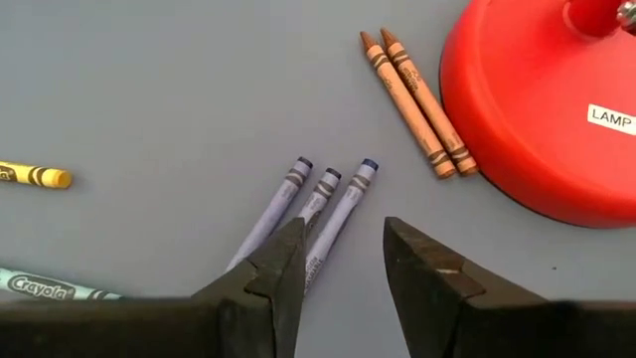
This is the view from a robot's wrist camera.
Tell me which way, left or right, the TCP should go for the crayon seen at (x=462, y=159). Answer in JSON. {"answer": "right"}
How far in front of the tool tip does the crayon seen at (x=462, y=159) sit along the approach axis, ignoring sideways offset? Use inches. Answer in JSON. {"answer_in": 2.2}
